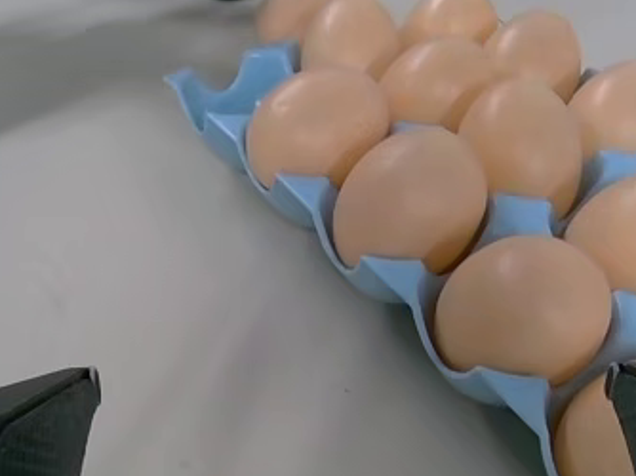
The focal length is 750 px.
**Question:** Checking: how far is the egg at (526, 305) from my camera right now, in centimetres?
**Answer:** About 18.4 cm

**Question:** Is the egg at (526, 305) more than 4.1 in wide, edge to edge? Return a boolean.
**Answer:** False

